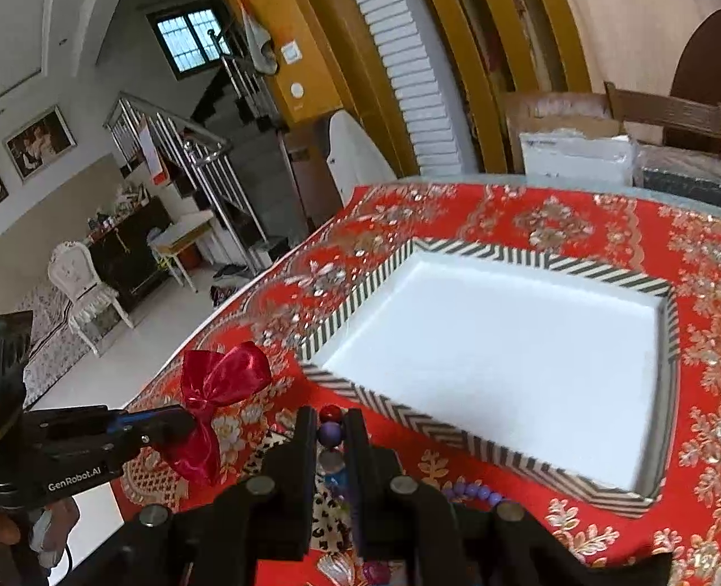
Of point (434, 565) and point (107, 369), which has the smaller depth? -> Point (434, 565)
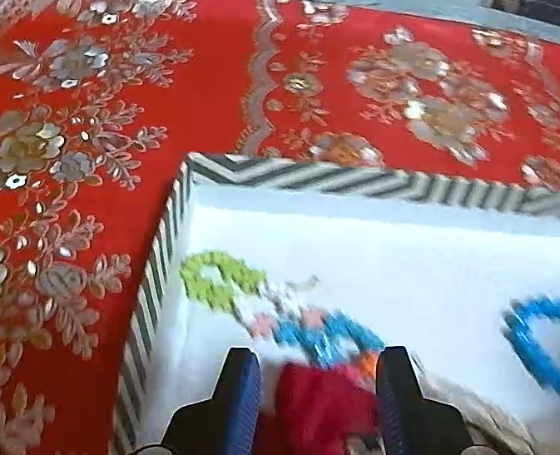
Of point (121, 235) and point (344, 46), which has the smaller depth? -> Point (121, 235)
